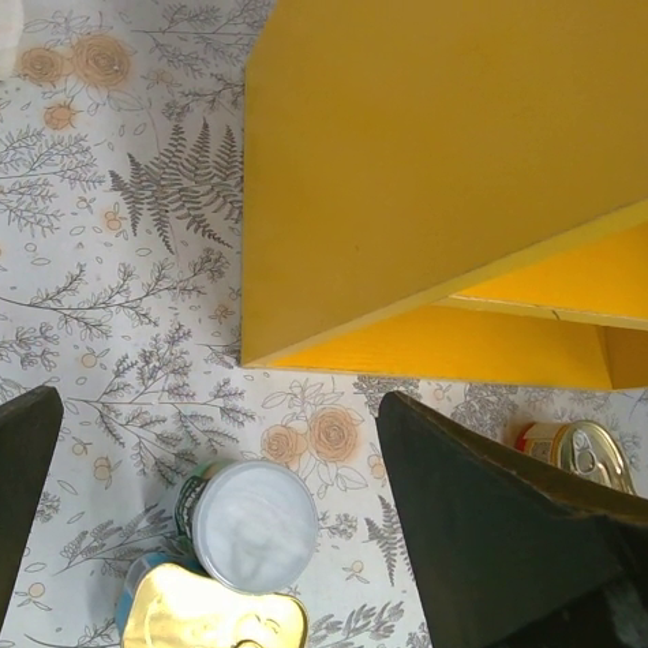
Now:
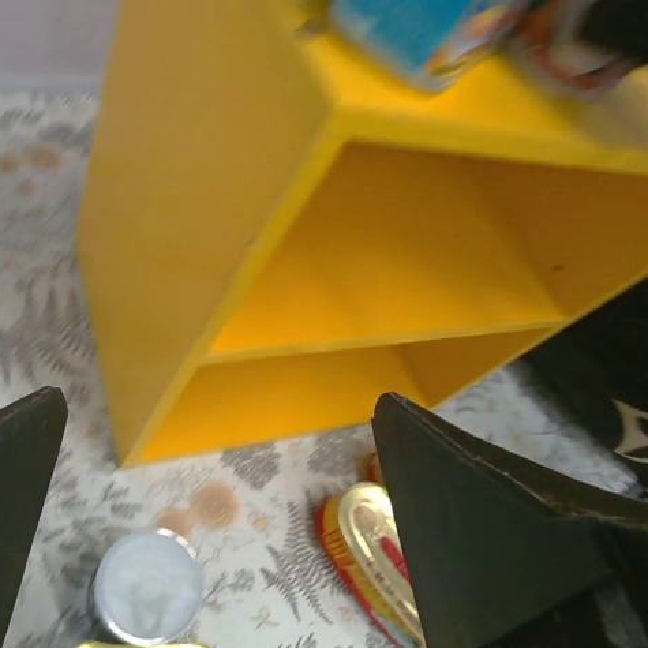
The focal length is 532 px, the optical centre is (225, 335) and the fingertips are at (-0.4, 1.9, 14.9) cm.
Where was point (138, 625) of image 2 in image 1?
[234, 567]
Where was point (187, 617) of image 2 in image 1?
[289, 572]
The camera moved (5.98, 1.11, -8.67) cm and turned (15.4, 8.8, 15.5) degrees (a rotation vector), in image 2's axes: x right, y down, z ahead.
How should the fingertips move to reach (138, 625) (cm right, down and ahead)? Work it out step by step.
Same point in image 1: (234, 567)
Lens distortion: small
With the camera's turn undone = (234, 567) rotated by (-15.4, -8.8, -15.5) degrees = (241, 762)
Disparity in y = 762 - 625 = 137 px
Pixels from centre = 762 - 335 = 427 px
Depth = (focal length * move down - pixels from centre * move ahead) / disparity = (532 * 1.11 - 427 * (-8.67)) / 137 = (590.52 - (-3702.09)) / 137 = 4292.61 / 137 = 31.3 cm
Right of the camera ~ -5.2 cm
Down from the camera ~ 17.3 cm
From the fingertips = (right, down, depth) - fingertips = (-5.2, 17.3, 31.3) - (-0.4, 1.9, 14.9) = (-4.8, 15.4, 16.4) cm
Between the fingers? no
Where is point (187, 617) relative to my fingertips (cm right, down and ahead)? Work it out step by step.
Same point in image 1: (289, 572)
Lens distortion: small
With the camera's turn undone = (289, 572) rotated by (-15.4, -8.8, -15.5) degrees = (303, 743)
Disparity in y = 743 - 617 = 126 px
Pixels from centre = 743 - 335 = 408 px
Depth = (focal length * move down - pixels from centre * move ahead) / disparity = (532 * 1.11 - 408 * (-8.67)) / 126 = (590.52 - (-3537.36)) / 126 = 4127.88 / 126 = 32.8 cm
Right of the camera ~ -2.4 cm
Down from the camera ~ 17.6 cm
From the fingertips = (right, down, depth) - fingertips = (-2.4, 17.6, 32.8) - (-0.4, 1.9, 14.9) = (-2.0, 15.7, 17.9) cm
Between the fingers? no
